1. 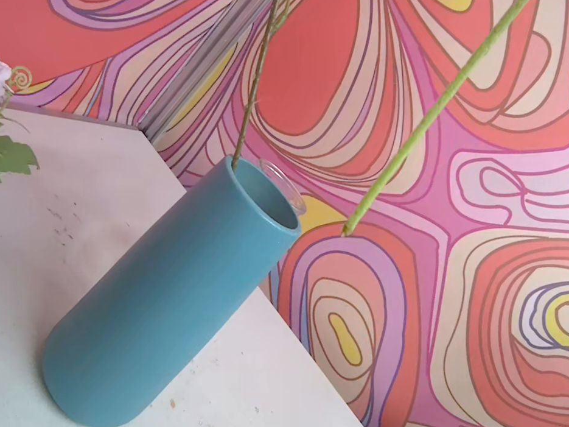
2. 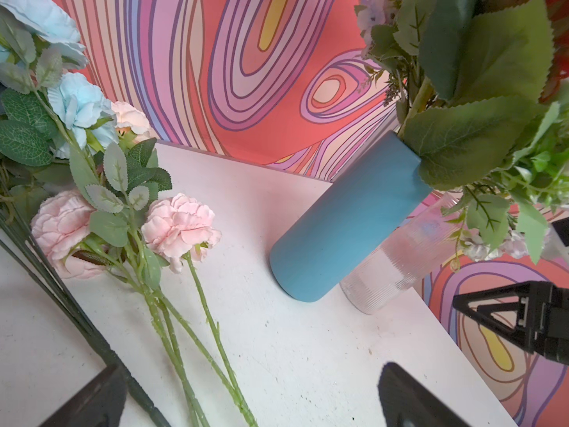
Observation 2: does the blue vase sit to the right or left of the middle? right
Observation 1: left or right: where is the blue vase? left
